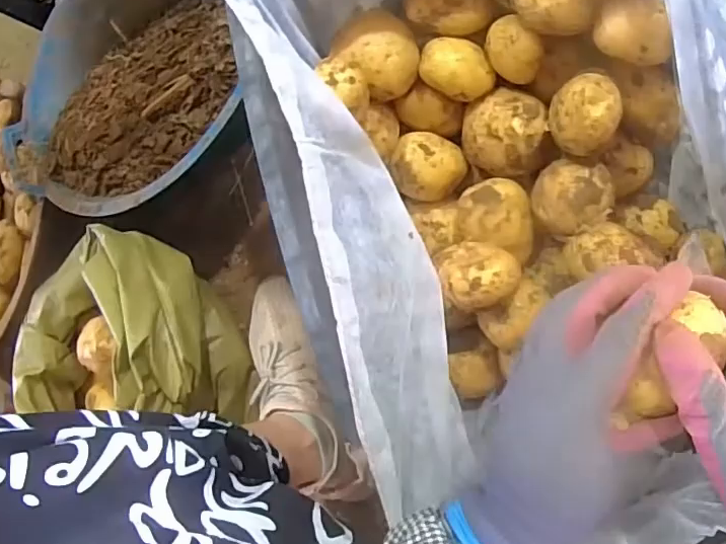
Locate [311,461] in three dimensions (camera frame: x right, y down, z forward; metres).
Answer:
(-0.056, 0.177, 0.592)

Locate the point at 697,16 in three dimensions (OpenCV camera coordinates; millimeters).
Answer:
(214, -192, 372)

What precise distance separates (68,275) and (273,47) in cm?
36.4

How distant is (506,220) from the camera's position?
0.54 metres

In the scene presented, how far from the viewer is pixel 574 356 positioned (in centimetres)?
26.3

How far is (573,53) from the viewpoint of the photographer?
52.8cm

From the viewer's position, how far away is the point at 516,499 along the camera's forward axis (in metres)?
0.28

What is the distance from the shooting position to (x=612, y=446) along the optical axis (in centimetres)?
25.2

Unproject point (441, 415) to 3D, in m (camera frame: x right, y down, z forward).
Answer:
(0.055, 0.102, 0.437)

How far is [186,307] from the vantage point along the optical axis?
638 millimetres

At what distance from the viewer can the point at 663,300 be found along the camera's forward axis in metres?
0.25

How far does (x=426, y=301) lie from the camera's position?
1.517 feet

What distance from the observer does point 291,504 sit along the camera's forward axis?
1.257 feet
